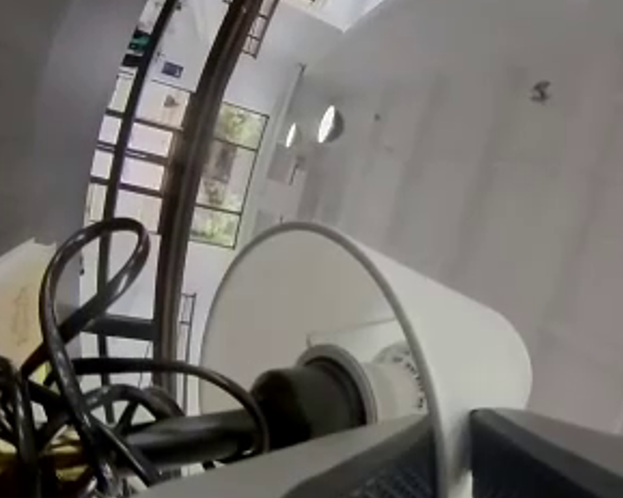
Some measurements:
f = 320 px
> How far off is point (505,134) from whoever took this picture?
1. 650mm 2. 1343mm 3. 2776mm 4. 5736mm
3
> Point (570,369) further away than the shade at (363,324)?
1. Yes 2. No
1
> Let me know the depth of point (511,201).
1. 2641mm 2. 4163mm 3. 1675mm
1
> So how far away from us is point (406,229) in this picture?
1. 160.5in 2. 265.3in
1
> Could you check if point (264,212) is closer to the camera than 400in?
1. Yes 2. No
1
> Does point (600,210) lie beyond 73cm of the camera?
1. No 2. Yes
2
